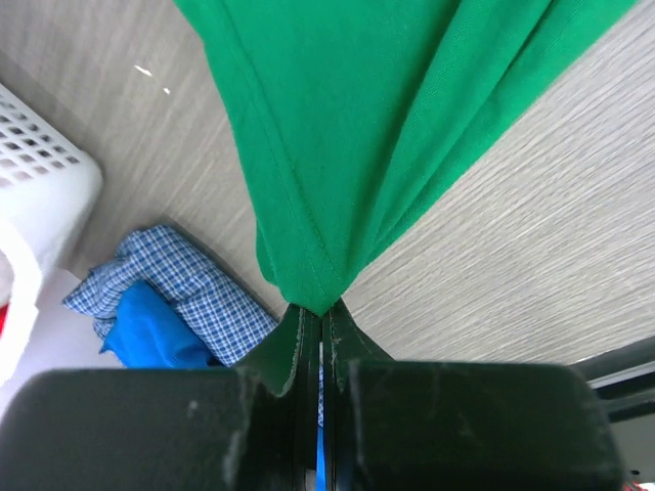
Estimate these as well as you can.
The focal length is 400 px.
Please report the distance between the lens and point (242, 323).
30.6 centimetres.
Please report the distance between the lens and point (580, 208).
21.3 centimetres.
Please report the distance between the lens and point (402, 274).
27.3 centimetres.
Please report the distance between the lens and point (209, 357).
30.9 centimetres.
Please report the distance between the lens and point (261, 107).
20.1 centimetres.
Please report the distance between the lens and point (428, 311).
28.4 centimetres.
